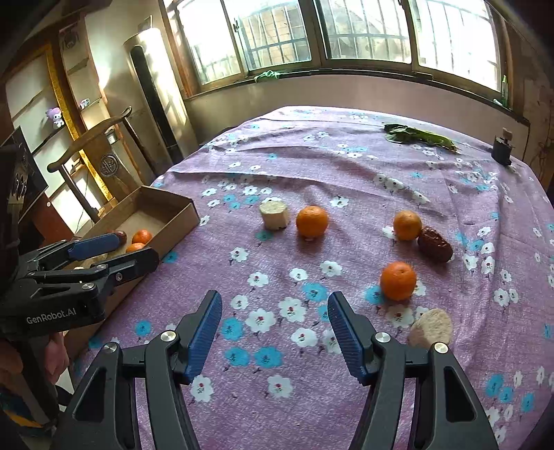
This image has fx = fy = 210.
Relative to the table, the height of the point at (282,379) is 0 mm.
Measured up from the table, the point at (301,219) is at 23 mm.
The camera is 175 mm above the table.
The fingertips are 57 mm off the table.
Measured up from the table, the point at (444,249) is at 19 mm.
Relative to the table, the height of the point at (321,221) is 21 mm.
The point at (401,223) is 21 mm above the table.
